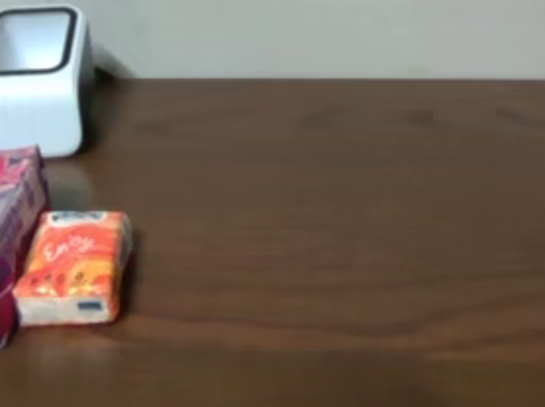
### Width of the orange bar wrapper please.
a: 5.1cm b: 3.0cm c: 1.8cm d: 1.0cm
a

